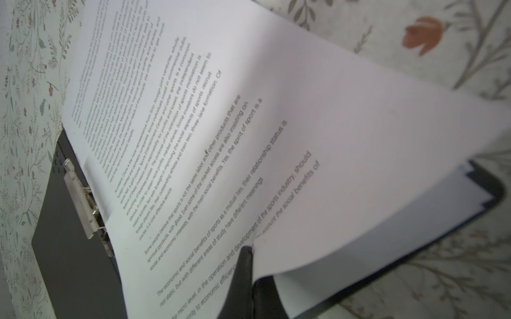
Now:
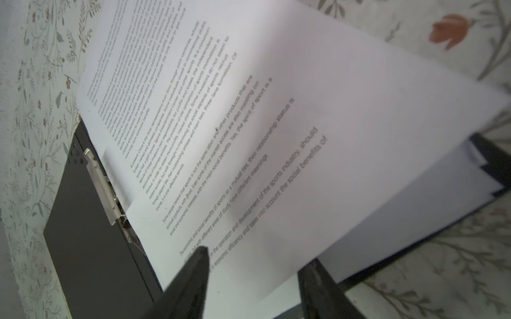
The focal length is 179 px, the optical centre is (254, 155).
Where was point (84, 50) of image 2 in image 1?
[64, 57]
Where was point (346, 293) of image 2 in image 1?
[320, 315]
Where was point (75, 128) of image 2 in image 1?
[58, 137]
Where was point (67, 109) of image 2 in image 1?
[50, 117]
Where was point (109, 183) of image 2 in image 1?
[89, 195]
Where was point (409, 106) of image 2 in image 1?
[382, 117]
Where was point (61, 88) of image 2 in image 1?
[44, 95]
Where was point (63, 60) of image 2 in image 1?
[45, 66]
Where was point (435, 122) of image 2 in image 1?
[409, 134]
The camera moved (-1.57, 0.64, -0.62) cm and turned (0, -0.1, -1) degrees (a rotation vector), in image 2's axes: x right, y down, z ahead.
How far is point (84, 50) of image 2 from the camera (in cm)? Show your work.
In image 1: (64, 57)
Lens distortion: small, but non-square pixels can throw off triangulation
Depth by eye ≈ 23.2 cm
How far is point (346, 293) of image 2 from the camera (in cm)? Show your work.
In image 1: (320, 315)
Lens distortion: small, but non-square pixels can throw off triangulation
Depth by eye ≈ 9.4 cm
